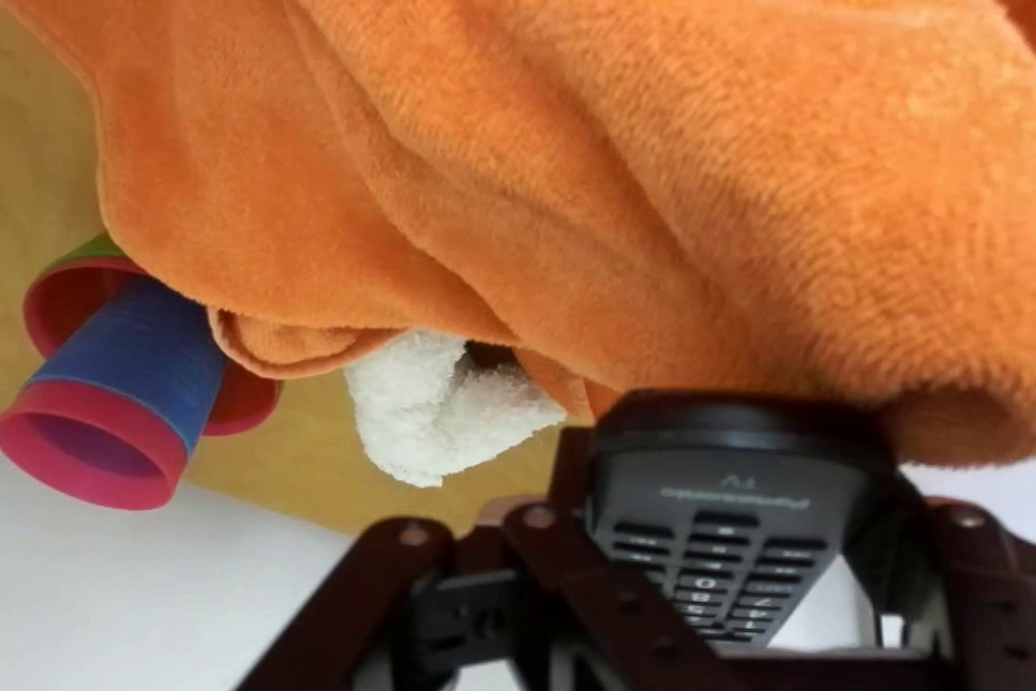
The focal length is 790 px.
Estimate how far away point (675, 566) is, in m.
0.154
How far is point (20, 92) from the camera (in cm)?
34.1
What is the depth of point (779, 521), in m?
0.138
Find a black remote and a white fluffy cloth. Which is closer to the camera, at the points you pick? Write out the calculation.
Black remote: pixel (717, 482), depth ≈ 13.1 cm
White fluffy cloth: pixel (443, 411), depth ≈ 37.1 cm
Compare the depths: 13.1 < 37.1
Closer to the camera: black remote
